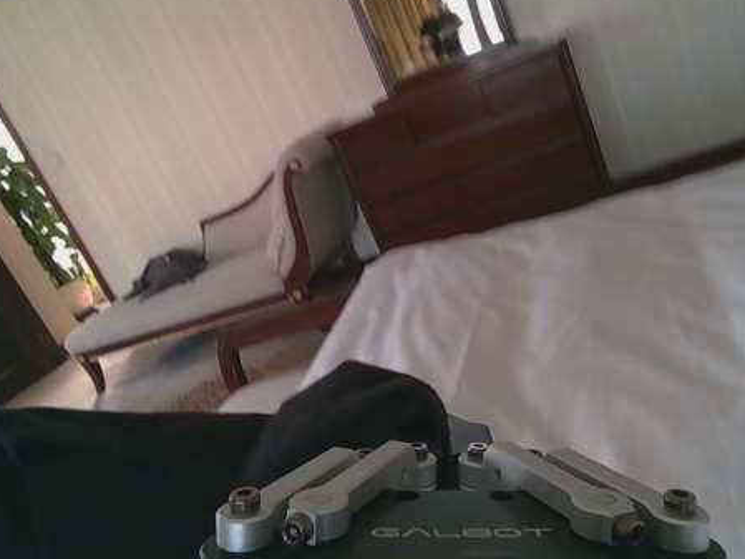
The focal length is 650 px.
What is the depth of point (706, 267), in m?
0.995
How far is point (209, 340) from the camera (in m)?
3.855
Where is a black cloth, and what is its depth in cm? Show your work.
Pixel: (438, 27)
Edge pixels: (440, 16), (443, 59)
Apparent size = √((443 − 440)² + (59 − 16)²) = 43 px
Real size ≈ 20.1 cm
Depth = focal length × real size ÷ apparent size = 650 × 20.1 ÷ 43 = 303.8 cm
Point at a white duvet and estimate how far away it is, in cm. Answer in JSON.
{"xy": [725, 334], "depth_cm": 81.8}
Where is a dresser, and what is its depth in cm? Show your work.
Pixel: (478, 146)
Edge pixels: (352, 186), (588, 111)
Apparent size = √((588 − 352)² + (186 − 111)²) = 248 px
Real size ≈ 112.9 cm
Depth = focal length × real size ÷ apparent size = 650 × 112.9 ÷ 248 = 295.9 cm
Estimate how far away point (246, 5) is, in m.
3.374
